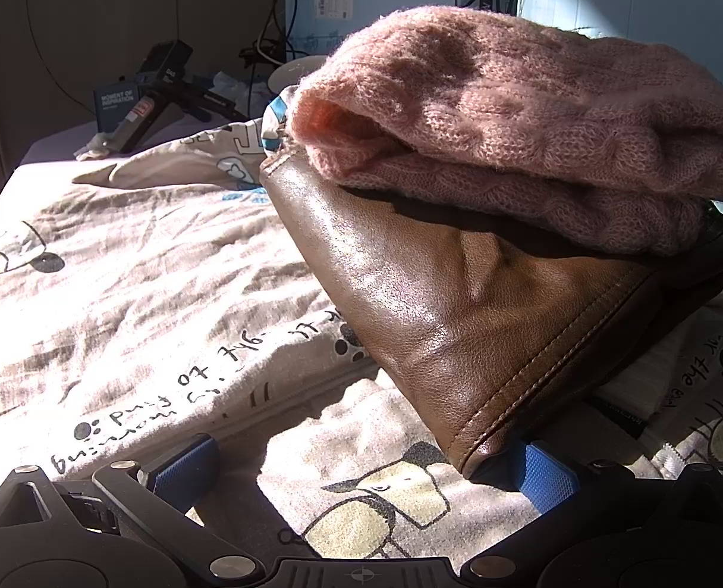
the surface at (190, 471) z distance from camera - 0.113 metres
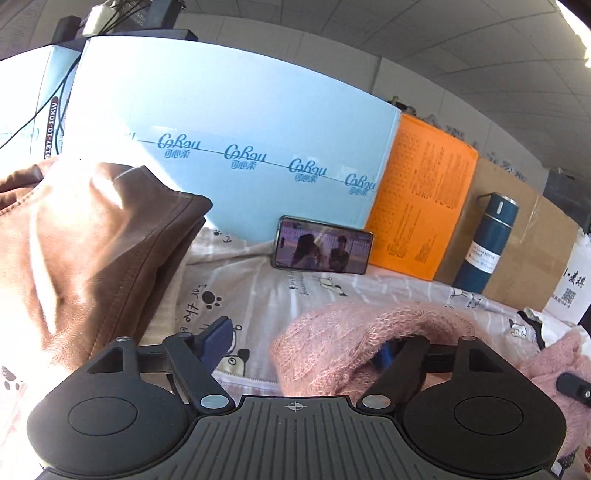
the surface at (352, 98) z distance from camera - 0.329 metres
